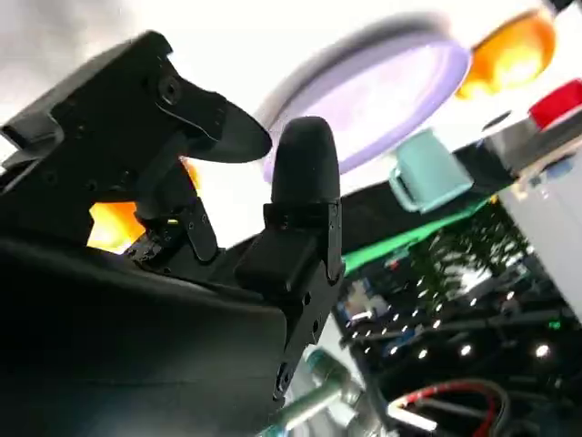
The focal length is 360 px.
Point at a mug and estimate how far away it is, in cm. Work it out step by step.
Position in the image: (431, 173)
Edge pixels: (394, 193), (453, 154)
Size in pixels = √((453 − 394)² + (193 − 154)²) = 71 px
Actual size ≈ 9.6 cm
Depth = focal length × actual size / size in pixels = 360 × 9.6 / 71 = 48.7 cm
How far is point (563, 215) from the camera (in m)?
2.233
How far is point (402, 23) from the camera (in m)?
0.239
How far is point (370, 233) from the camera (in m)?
0.950
